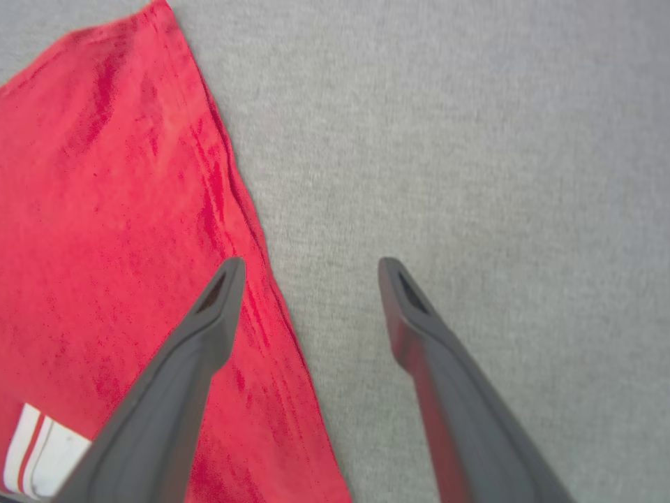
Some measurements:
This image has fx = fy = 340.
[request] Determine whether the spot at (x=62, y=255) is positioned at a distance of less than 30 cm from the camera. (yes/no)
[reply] Yes
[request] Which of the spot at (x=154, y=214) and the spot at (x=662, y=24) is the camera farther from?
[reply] I'd go with the spot at (x=662, y=24).
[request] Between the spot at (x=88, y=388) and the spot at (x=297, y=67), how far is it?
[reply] Somewhere around 21.3 cm.
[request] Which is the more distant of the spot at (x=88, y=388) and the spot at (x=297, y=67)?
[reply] The spot at (x=297, y=67), I'd say.
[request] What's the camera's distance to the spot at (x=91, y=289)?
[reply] Somewhere near 17.1 cm.
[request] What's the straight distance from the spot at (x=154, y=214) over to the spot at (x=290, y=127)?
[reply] About 9.1 cm, straight-line.
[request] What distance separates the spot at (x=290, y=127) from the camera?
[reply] Maybe 19.4 cm.
